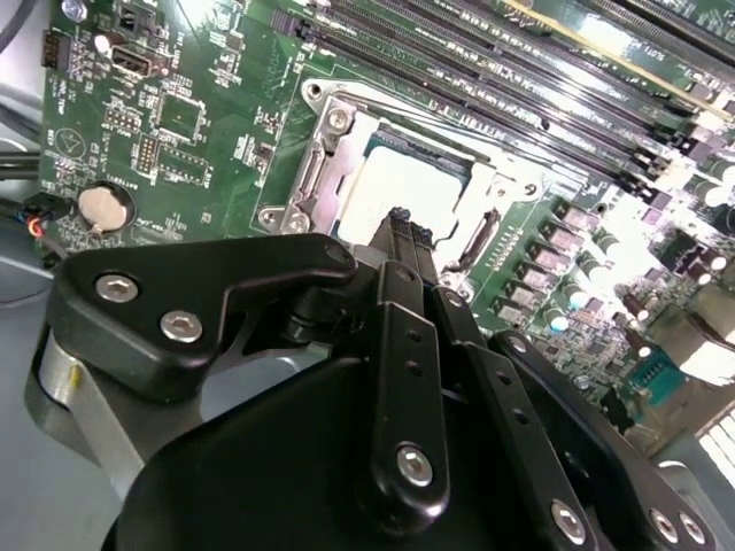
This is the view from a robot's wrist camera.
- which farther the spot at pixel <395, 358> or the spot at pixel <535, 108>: the spot at pixel <535, 108>
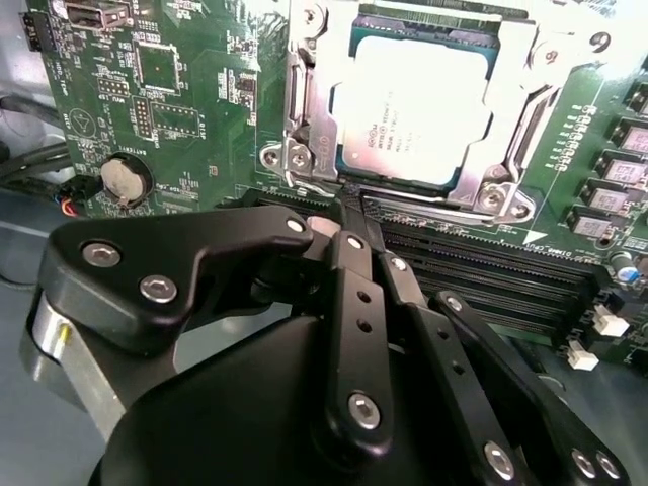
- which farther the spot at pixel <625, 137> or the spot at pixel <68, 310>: the spot at pixel <625, 137>
